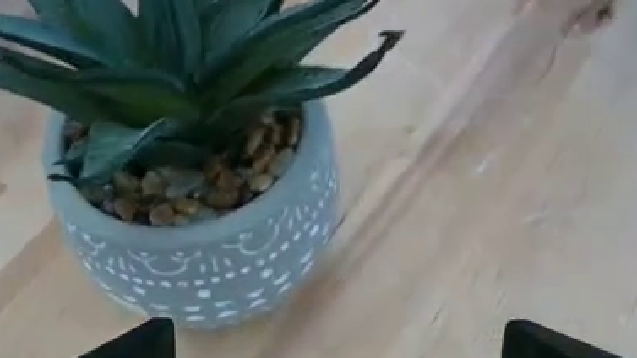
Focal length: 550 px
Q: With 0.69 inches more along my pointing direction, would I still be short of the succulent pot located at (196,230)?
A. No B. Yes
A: B
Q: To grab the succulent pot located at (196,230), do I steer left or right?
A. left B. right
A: A
